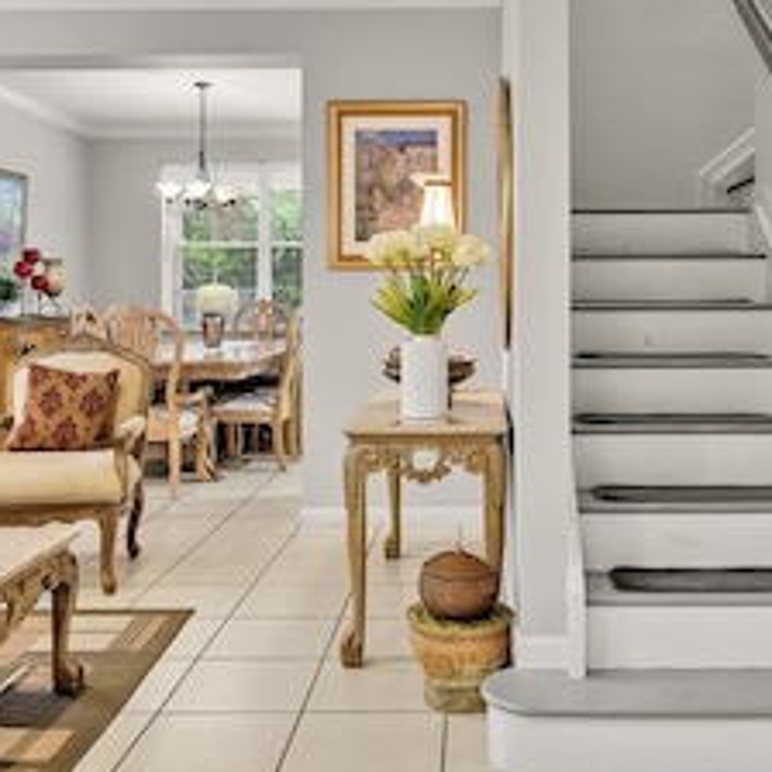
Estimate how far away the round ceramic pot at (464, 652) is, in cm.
292.0
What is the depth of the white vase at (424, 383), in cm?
334.6
